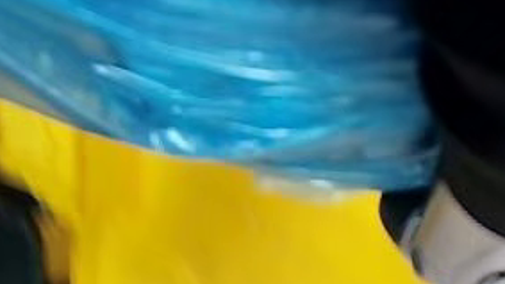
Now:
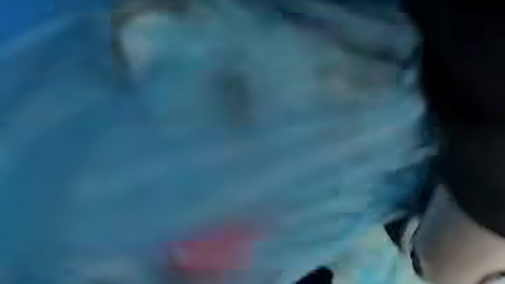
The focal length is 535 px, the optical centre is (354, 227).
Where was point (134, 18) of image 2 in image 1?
out of view
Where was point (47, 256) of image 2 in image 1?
out of view
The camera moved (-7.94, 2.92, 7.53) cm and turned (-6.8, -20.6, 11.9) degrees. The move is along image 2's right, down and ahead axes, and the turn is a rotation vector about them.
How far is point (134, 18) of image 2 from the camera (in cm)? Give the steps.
In image 1: out of view, so can't triangulate
Estimated depth: about 9.2 cm
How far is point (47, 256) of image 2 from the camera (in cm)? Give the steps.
In image 1: out of view, so can't triangulate
Estimated depth: about 12.4 cm
